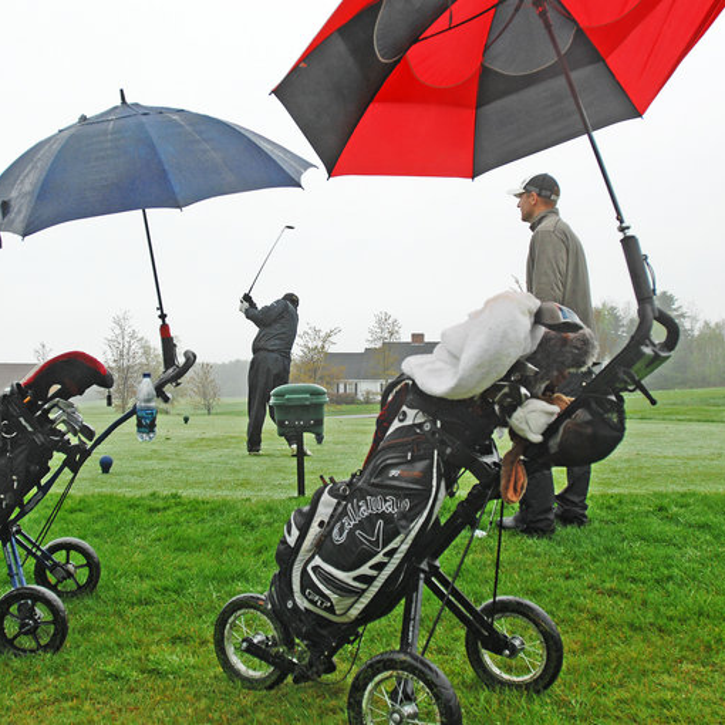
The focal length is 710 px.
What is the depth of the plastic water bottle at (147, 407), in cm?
349.8
